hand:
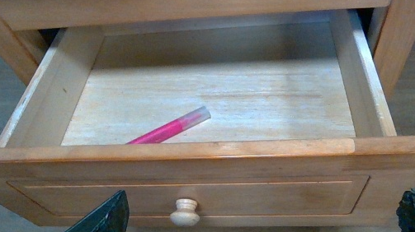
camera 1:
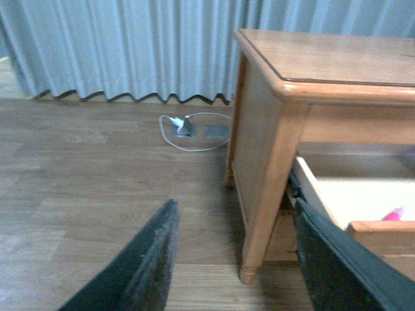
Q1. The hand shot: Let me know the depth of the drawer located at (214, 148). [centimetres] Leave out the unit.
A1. 22.4

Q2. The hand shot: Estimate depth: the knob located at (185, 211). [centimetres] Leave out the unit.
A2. 26.9

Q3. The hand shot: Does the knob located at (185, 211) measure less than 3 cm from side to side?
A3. yes

